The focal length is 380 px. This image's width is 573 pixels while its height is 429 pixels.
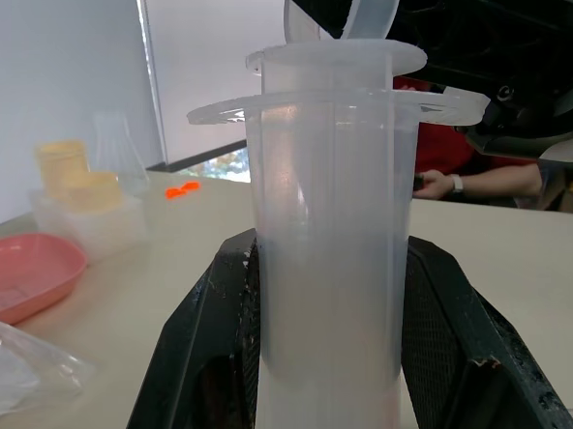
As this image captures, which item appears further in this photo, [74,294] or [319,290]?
[74,294]

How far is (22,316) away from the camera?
1.075 ft

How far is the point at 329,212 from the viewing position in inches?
2.93

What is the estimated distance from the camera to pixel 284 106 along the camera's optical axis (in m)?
0.074

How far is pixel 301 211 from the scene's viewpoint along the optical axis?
2.98 inches

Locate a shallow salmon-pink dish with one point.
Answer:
(22, 273)

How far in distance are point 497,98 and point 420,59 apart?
0.042 metres

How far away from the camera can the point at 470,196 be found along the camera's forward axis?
2.970 ft

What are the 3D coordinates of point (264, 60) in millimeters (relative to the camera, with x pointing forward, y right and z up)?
(80, -5, 33)

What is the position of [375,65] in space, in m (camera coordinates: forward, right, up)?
(0.074, 0.017, 0.029)

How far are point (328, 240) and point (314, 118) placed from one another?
24 mm

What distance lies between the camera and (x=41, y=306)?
1.131 ft

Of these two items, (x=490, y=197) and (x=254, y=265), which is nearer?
(x=254, y=265)

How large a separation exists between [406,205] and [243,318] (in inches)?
1.60

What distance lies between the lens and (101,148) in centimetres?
54.9

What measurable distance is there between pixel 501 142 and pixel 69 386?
0.296 meters

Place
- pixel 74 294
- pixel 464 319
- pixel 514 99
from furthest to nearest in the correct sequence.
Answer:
pixel 74 294, pixel 514 99, pixel 464 319

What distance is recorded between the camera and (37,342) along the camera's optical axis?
290 millimetres
